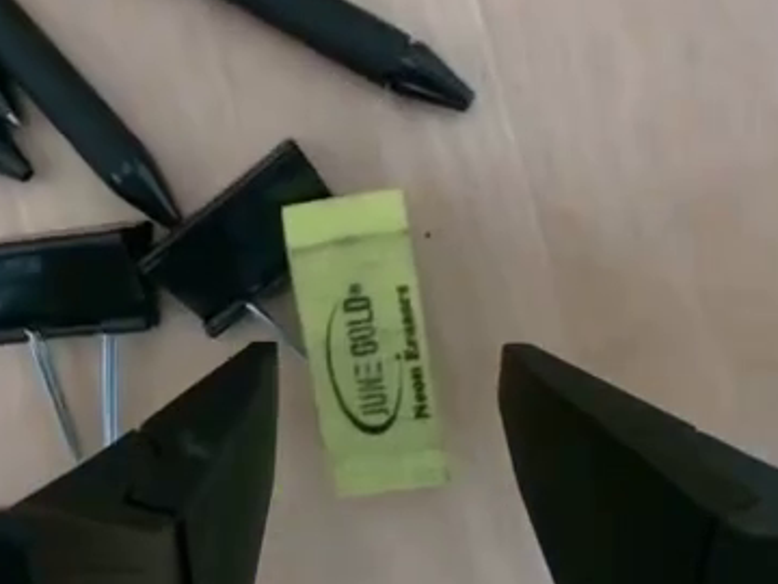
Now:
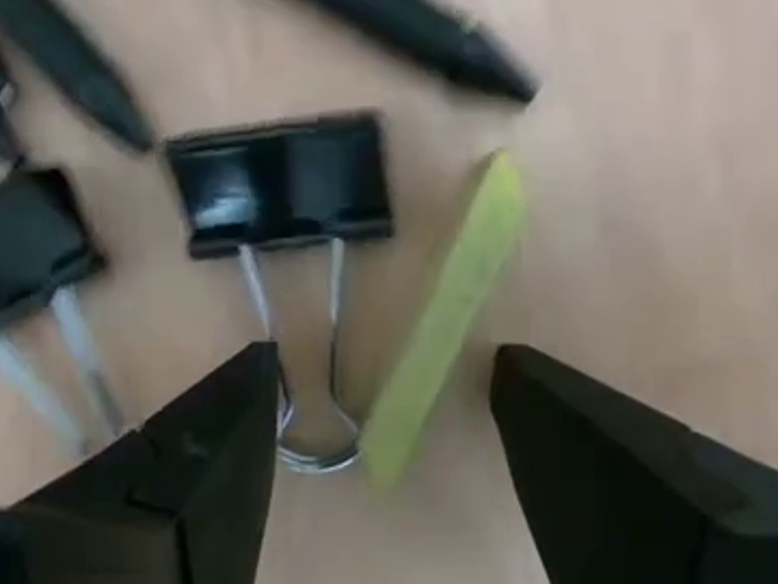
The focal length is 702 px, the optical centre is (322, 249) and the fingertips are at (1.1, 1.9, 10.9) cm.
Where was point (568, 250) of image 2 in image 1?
[510, 243]
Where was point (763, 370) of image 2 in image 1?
[691, 343]
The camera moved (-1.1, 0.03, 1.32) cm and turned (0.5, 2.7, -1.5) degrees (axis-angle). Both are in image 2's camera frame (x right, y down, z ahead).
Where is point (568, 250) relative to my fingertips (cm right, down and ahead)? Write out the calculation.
In image 1: (510, 243)
Lens distortion: small
With the camera's turn undone = (510, 243) rotated by (-0.5, -2.7, 1.5) degrees = (475, 254)
Disparity in x = 475 - 568 = -93 px
Pixels from centre = 475 - 322 = 153 px
Depth = (focal length × move right - pixels from centre × move ahead) / disparity = (702 × (-1.1) - 153 × 1.32) / (-93) = (-772.2 - 201.96) / (-93) = -974.16 / (-93) = 10.5 cm
Right of the camera = (x - centre x) × depth / focal length = (568 - 322) × 10.5 / 702 = 3.7 cm
Down from the camera = (y - centre y) × depth / focal length = (250 - 249) × 10.5 / 702 = 0.0 cm
From the fingertips = (right, down, depth) - fingertips = (3.7, 0.0, 10.5) - (1.1, 1.9, 10.9) = (2.6, -1.9, -0.4) cm
Between the fingers? no
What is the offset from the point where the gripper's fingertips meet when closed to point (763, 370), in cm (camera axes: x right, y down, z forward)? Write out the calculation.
In image 1: (691, 343)
Lens distortion: small
With the camera's turn undone = (691, 343) rotated by (-0.5, -2.7, 1.5) degrees = (648, 356)
Disparity in x = 648 - 763 = -115 px
Pixels from centre = 648 - 322 = 326 px
Depth = (focal length × move right - pixels from centre × move ahead) / disparity = (702 × (-1.1) - 326 × 1.32) / (-115) = (-772.2 - 430.32) / (-115) = -1202.52 / (-115) = 10.5 cm
Right of the camera = (x - centre x) × depth / focal length = (763 - 322) × 10.5 / 702 = 6.6 cm
Down from the camera = (y - centre y) × depth / focal length = (370 - 249) × 10.5 / 702 = 1.8 cm
From the fingertips = (right, down, depth) - fingertips = (6.6, 1.8, 10.5) - (1.1, 1.9, 10.9) = (5.5, -0.1, -0.4) cm
Between the fingers? no
